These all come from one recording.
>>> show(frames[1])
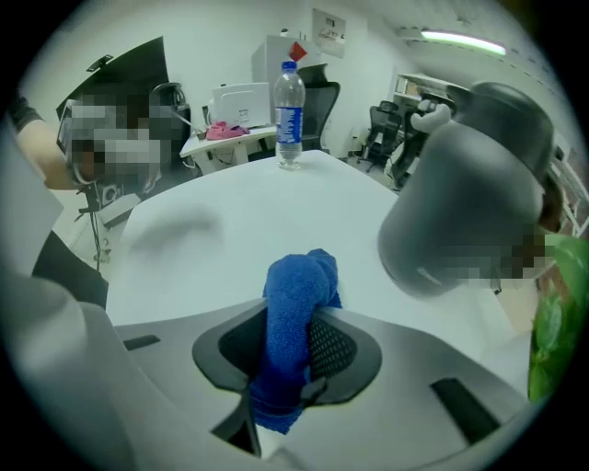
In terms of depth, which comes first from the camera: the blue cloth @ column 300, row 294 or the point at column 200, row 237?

the blue cloth @ column 300, row 294

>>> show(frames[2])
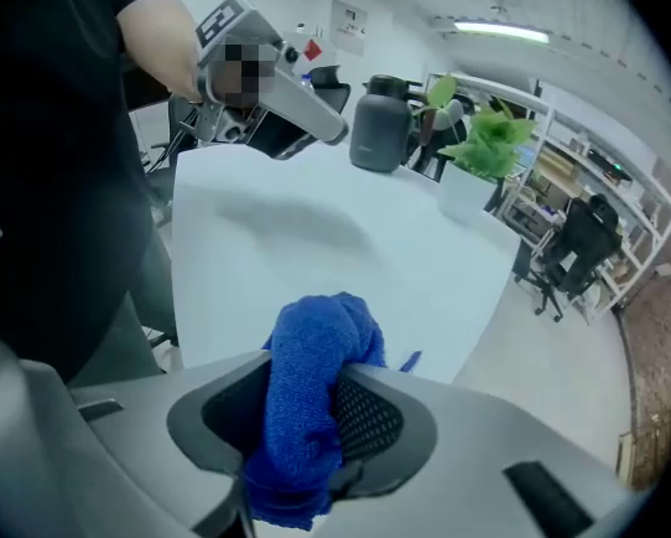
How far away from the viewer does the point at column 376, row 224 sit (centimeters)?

25.0 centimeters

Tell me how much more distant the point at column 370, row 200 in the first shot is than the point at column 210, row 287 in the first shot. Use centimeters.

10.9 centimeters

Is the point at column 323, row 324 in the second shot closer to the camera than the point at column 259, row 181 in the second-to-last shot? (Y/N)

Y

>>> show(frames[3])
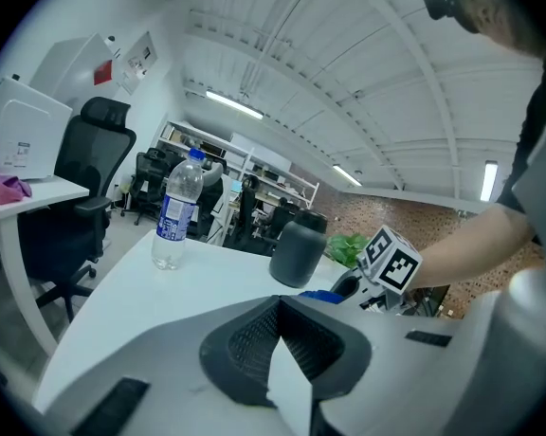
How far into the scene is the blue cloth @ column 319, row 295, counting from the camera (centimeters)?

24.0 centimeters

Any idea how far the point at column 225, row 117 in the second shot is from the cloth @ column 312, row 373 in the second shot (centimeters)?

21.1 centimeters

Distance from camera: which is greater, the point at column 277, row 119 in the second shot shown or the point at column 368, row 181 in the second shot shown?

the point at column 368, row 181 in the second shot shown

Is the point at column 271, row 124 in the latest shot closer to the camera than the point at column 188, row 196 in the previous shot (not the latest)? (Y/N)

N

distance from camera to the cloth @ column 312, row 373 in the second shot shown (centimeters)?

7.7 centimeters

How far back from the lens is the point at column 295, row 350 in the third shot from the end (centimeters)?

6.6 centimeters

